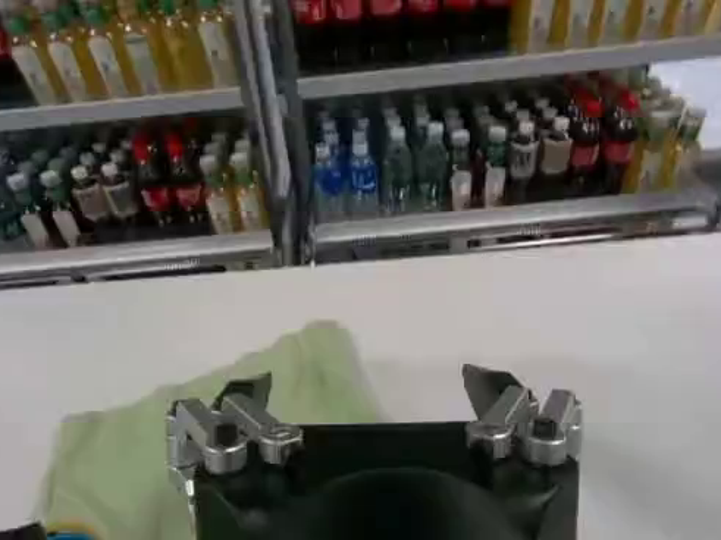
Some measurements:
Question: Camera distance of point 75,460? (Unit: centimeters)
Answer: 25.3 cm

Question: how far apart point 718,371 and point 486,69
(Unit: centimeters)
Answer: 83.1 cm

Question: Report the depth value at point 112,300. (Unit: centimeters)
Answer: 35.8 cm

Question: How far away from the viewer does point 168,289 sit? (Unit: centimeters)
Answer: 36.5 cm

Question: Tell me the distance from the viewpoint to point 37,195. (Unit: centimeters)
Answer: 109.2 cm

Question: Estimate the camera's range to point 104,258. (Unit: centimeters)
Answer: 109.7 cm

